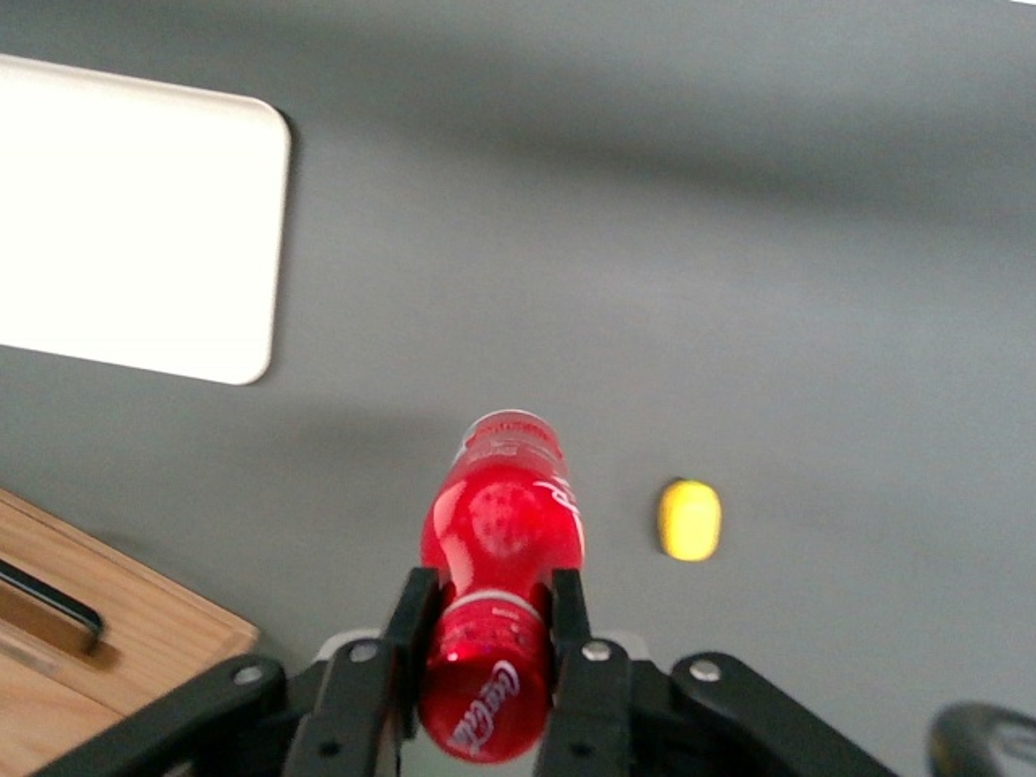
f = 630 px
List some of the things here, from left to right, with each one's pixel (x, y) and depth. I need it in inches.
wooden drawer box: [57, 690], 18.9 in
white rectangular board: [141, 220], 23.0 in
yellow cylindrical object: [690, 517], 22.8 in

